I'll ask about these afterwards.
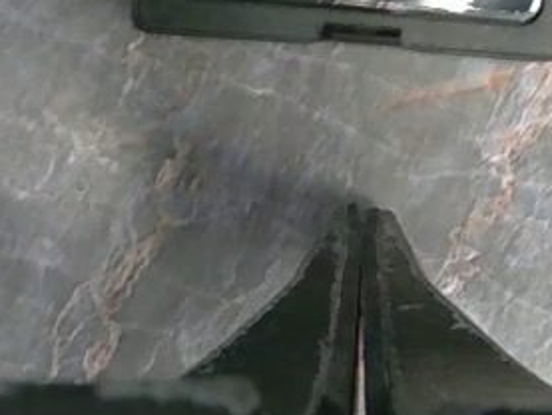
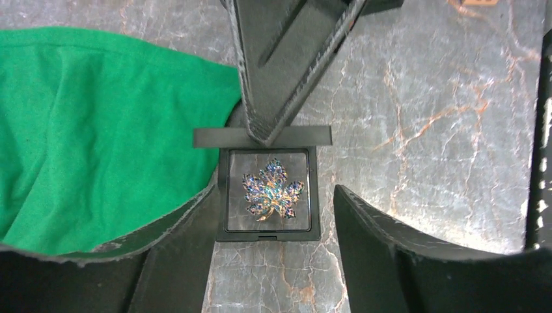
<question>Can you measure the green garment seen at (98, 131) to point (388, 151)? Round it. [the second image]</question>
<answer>25 cm</answer>
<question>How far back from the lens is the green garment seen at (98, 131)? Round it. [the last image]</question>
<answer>25 cm</answer>
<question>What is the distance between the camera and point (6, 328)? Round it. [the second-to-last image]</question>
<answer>15 cm</answer>
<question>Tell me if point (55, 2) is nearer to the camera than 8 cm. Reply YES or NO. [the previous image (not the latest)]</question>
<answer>NO</answer>
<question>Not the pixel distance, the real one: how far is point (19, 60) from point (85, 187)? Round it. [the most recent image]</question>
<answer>18 cm</answer>
